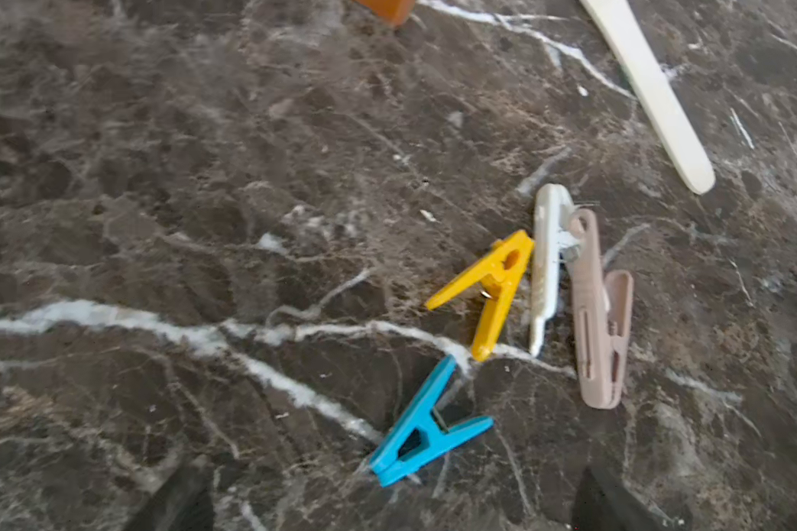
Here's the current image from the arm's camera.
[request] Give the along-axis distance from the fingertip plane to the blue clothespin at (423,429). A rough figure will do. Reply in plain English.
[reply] 7 cm along the approach axis.
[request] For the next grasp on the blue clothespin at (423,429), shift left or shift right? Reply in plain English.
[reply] Right, no doubt.
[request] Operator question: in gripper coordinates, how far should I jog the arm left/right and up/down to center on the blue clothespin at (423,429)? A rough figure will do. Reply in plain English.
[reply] You'd move 1 cm to the right and 7 cm down.
